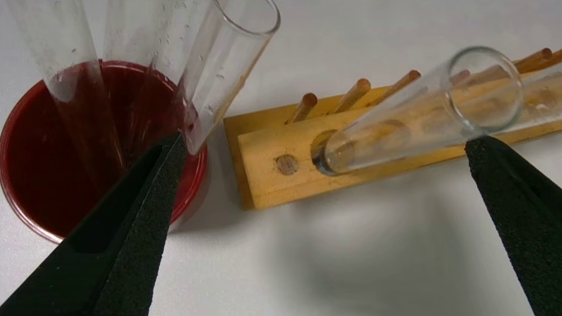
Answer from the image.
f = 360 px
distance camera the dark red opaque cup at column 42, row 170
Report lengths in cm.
16.8 cm.

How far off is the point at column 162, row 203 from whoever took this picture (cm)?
10.2 cm.

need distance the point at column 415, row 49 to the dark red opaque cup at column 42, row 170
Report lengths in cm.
26.0 cm.

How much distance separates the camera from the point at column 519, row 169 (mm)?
94 mm.

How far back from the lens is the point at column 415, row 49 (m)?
0.282 m.

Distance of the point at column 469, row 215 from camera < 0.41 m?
Yes.

